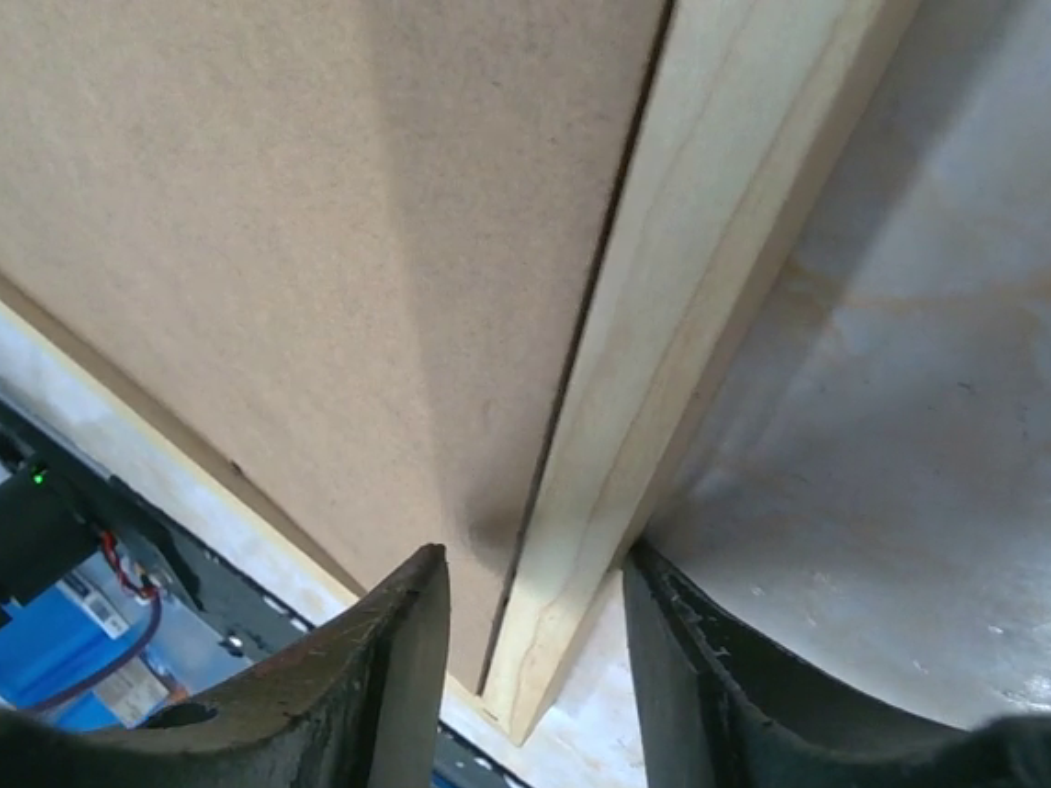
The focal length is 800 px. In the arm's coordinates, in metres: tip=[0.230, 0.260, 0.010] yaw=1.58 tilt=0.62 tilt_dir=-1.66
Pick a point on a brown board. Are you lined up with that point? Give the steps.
Brown board: pixel (282, 184)
Spot straight below the gripper: (548, 546)
Error right in the image ≈ -0.062 m
Error up in the image ≈ 0.053 m
Image right, in the arm's axes = (cos(yaw), sin(yaw)) = (cos(1.58), sin(1.58)) = (-0.009, 1.000)
Image up, in the arm's axes = (-sin(yaw), cos(yaw)) = (-1.000, -0.009)
Move = error right * image right + error up * image up = -0.062 * (-0.009, 1.000) + 0.053 * (-1.000, -0.009) = (-0.052, -0.062) m
New position = tip + move = (0.230, 0.260) + (-0.052, -0.062) = (0.178, 0.198) m
Distance to move = sqrt((-0.052)^2 + (-0.062)^2) = 0.081 m
Lined up (within 0.02 m)? 0.081 >= 0.02, so no
